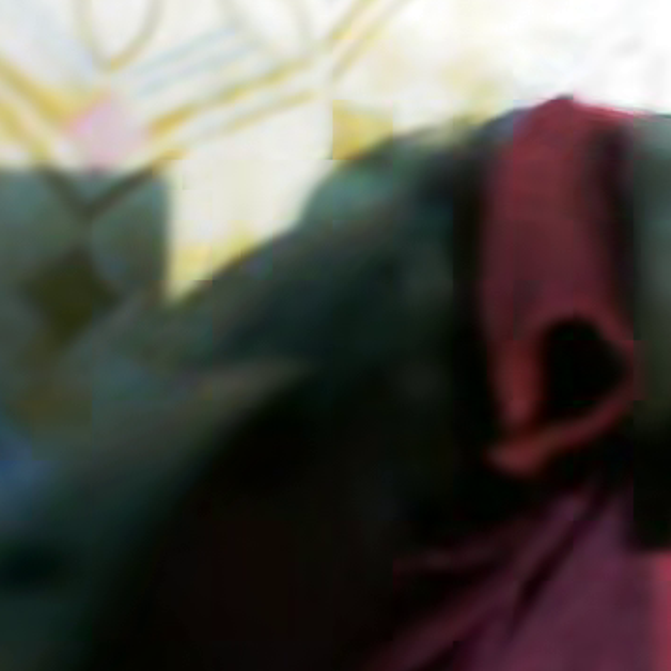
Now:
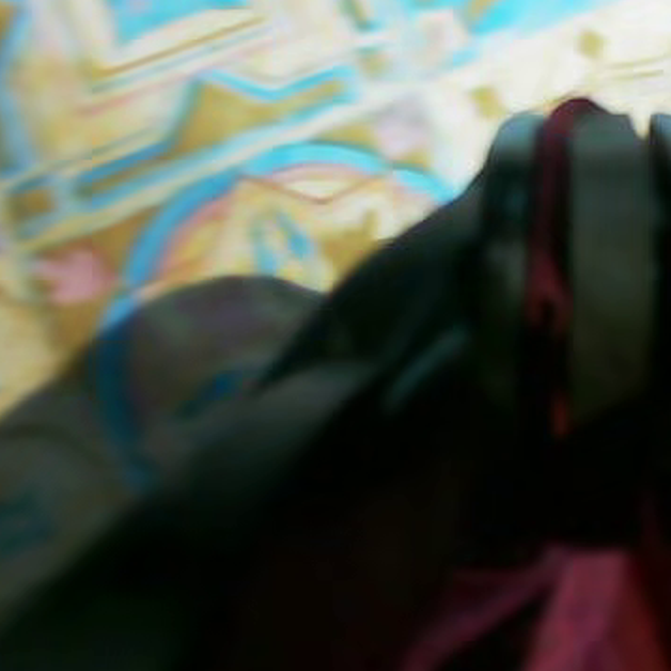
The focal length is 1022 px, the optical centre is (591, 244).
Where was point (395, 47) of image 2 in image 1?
out of view
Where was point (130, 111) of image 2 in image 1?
out of view
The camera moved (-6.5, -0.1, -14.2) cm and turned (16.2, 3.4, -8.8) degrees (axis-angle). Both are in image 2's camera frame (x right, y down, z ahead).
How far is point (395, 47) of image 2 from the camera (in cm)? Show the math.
Same point in image 1: out of view, so can't triangulate
Estimated depth ≈ 23.2 cm
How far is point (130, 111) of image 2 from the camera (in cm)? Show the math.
Same point in image 1: out of view, so can't triangulate
Estimated depth ≈ 20.5 cm
